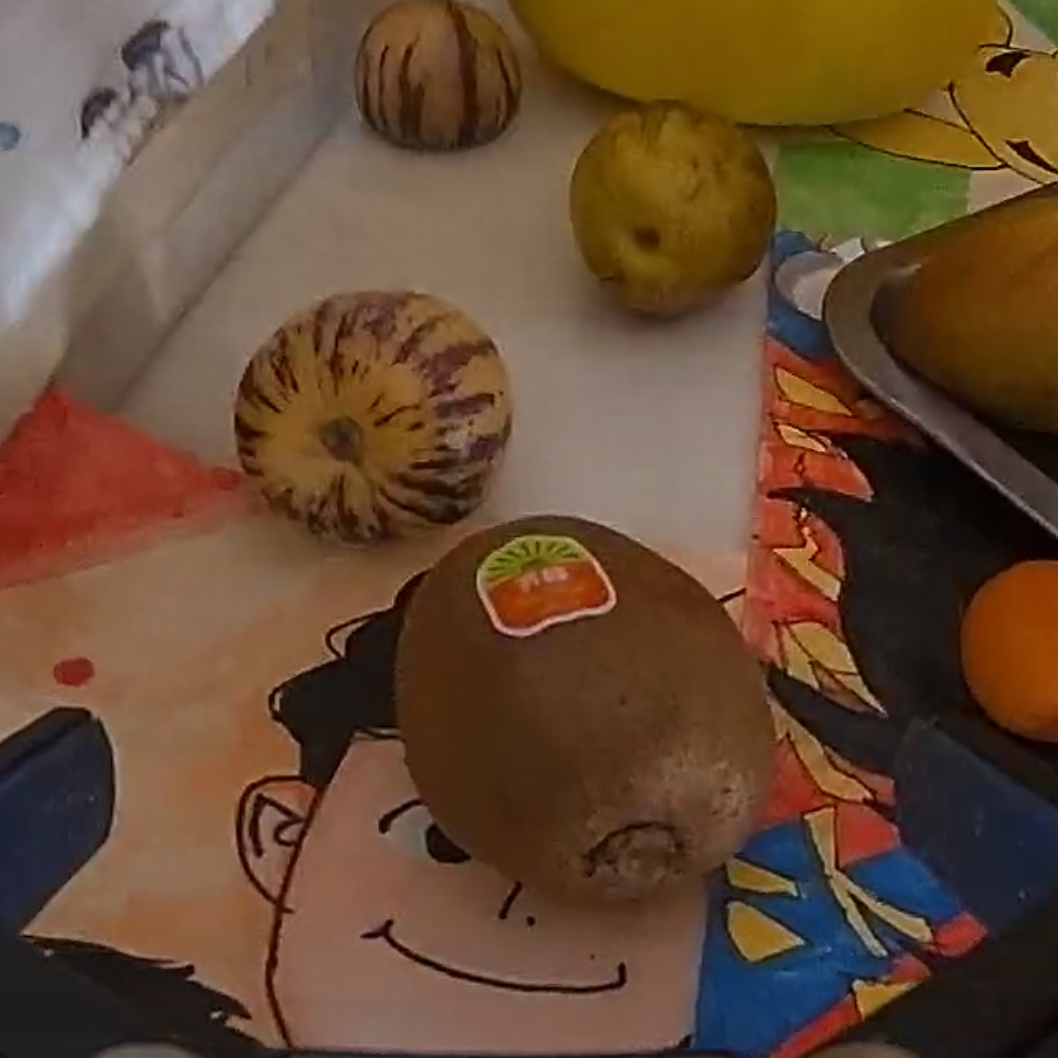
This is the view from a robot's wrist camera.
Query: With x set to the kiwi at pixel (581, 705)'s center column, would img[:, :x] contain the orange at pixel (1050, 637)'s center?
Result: No.
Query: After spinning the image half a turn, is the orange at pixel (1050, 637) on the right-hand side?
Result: No.
